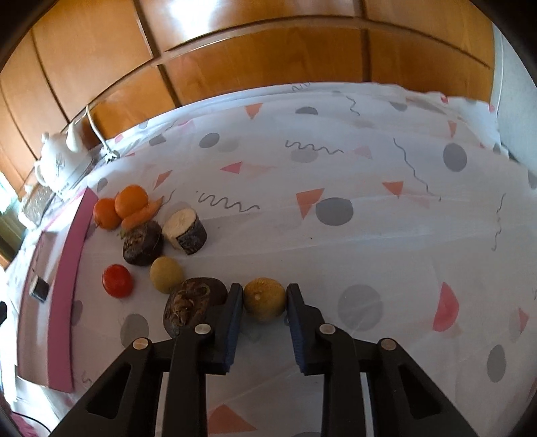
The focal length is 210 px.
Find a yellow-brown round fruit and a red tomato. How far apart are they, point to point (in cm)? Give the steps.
Yellow-brown round fruit: at (264, 301), depth ≈ 10.8 cm
Red tomato: at (116, 280), depth ≈ 13.6 cm
Gap across the image ≈ 12.2 cm
Depth gap = 13.6 − 10.8 = 2.8 cm
Distance = √(gap across the image² + depth gap²) = √(12.2² + 2.8²) = 12.5 cm
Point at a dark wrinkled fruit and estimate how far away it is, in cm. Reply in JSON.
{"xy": [193, 302], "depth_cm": 11.1}
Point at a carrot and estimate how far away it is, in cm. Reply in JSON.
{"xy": [143, 215], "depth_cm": 18.7}
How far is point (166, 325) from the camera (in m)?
0.109
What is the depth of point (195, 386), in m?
0.046
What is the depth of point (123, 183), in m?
0.263
